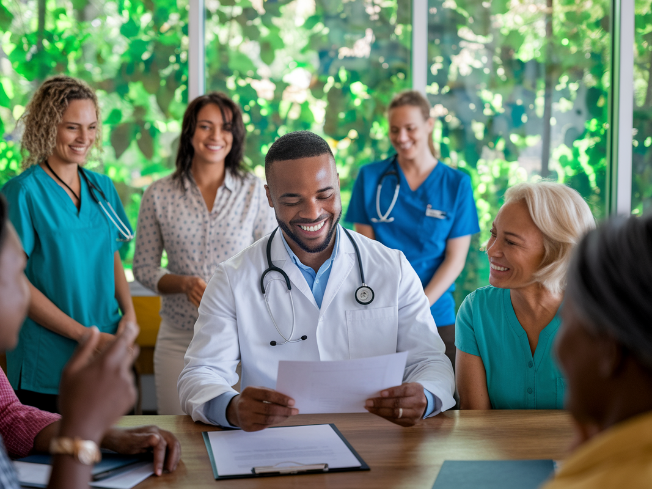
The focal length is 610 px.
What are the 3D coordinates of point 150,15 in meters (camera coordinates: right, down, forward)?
(-1.08, -1.40, 3.70)

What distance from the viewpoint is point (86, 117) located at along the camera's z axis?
2.44 meters

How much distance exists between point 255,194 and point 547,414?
1.56 metres

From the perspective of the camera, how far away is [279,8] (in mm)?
3724

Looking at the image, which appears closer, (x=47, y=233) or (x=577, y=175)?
(x=47, y=233)

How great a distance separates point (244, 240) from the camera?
106 inches

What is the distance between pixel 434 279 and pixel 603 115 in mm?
1774

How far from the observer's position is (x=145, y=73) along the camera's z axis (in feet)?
12.3

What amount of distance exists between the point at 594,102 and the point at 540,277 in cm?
236

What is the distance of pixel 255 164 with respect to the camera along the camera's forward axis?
3815 millimetres

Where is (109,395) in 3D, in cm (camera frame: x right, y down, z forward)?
(-35, 24, 97)

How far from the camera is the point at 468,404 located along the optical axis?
1877mm

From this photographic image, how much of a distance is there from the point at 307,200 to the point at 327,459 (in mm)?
837

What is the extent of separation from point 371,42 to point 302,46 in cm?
42

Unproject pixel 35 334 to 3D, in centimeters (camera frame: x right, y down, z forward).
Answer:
(-112, 35, 233)

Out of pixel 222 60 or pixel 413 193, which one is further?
pixel 222 60

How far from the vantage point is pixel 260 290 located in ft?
6.13

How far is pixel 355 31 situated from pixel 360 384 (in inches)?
112

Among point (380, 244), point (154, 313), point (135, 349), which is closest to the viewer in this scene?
point (135, 349)

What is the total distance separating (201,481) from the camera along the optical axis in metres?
1.24

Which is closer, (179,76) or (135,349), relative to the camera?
(135,349)

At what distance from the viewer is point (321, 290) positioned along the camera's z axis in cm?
192

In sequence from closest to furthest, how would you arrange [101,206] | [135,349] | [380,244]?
[135,349] → [380,244] → [101,206]
